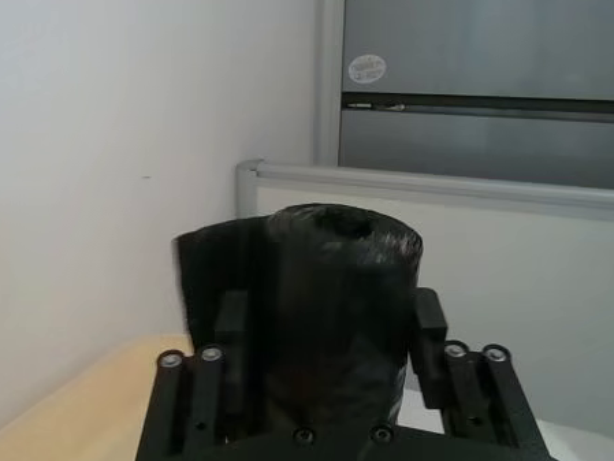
I want to know how far point (x=502, y=141) is from the camera. Answer in mm. Return JSON.

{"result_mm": 1040}

For point (x=66, y=170) and point (x=323, y=136), whose distance to the camera is larger? Return JSON.

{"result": "point (x=323, y=136)"}

What's the z-distance of point (x=536, y=390) from the camera in mm? Return JSON.

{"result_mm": 756}

Tell me the distance from the viewpoint to point (x=596, y=316). Answer in mm. Return JSON.

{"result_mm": 715}

how far apart point (x=66, y=170) and point (x=536, y=390)
Answer in mm. Return JSON.

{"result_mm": 674}

What distance separates point (x=192, y=157) from the camera in mm? Return JSON.

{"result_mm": 728}

How far from the camera would you say point (x=367, y=45) is in mm? Return JSON.

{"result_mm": 1089}

Point (x=596, y=316) from point (x=367, y=45), distance in mm? Return JSON.

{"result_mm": 668}

